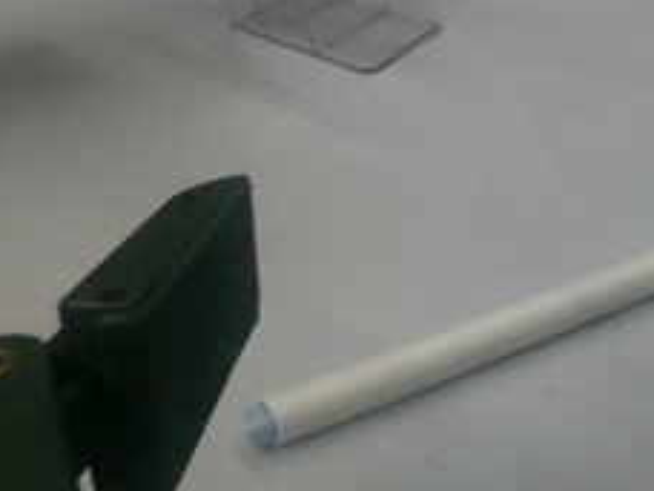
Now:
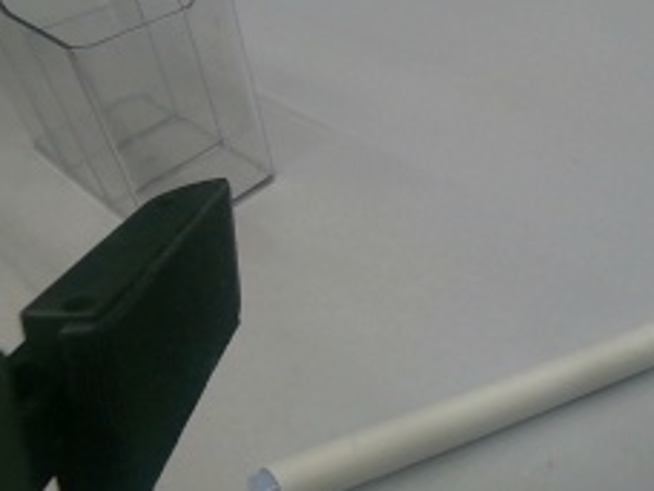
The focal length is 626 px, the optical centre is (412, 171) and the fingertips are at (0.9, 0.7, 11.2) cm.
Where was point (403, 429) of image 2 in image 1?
[397, 360]
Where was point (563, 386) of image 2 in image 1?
[559, 315]
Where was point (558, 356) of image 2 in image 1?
[556, 289]
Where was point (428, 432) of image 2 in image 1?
[423, 362]
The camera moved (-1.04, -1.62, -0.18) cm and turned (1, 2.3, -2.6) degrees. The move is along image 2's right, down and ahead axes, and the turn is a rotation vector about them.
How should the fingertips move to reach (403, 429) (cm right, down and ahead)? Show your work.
In image 1: (397, 360)
Lens distortion: small
With the camera's turn undone = (397, 360) rotated by (-1, -2.3, 2.6) degrees = (363, 371)
Disparity in y = 371 − 429 = -58 px
Pixels from centre = 371 − 171 = 200 px
Depth = (focal length × move down − pixels from centre × move ahead) ÷ disparity = (626 × (-1.62) − 200 × (-0.18)) ÷ (-58) = (-1014.12 − (-36)) ÷ (-58) = -978.12 ÷ (-58) = 16.9 cm
Right of the camera = (x − centre x) × depth ÷ focal length = (403 − 412) × 16.9 ÷ 626 = -0.2 cm
Down from the camera = (y − centre y) × depth ÷ focal length = (429 − 171) × 16.9 ÷ 626 = 7.0 cm
From the fingertips = (right, down, depth) − fingertips = (-0.2, 7.0, 16.9) − (0.9, 0.7, 11.2) = (-1.1, 6.3, 5.7) cm
Would the fingertips close on that exact spot? no
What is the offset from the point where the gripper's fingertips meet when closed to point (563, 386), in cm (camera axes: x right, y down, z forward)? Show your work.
In image 1: (559, 315)
Lens distortion: small
With the camera's turn undone = (559, 315) rotated by (-1, -2.3, 2.6) degrees = (526, 331)
Disparity in y = 331 − 386 = -55 px
Pixels from centre = 331 − 171 = 160 px
Depth = (focal length × move down − pixels from centre × move ahead) ÷ disparity = (626 × (-1.62) − 160 × (-0.18)) ÷ (-55) = (-1014.12 − (-28.8)) ÷ (-55) = -985.32 ÷ (-55) = 17.9 cm
Right of the camera = (x − centre x) × depth ÷ focal length = (563 − 412) × 17.9 ÷ 626 = 4.3 cm
Down from the camera = (y − centre y) × depth ÷ focal length = (386 − 171) × 17.9 ÷ 626 = 6.1 cm
From the fingertips = (right, down, depth) − fingertips = (4.3, 6.1, 17.9) − (0.9, 0.7, 11.2) = (3.4, 5.4, 6.7) cm
Would the fingertips close on that exact spot? no
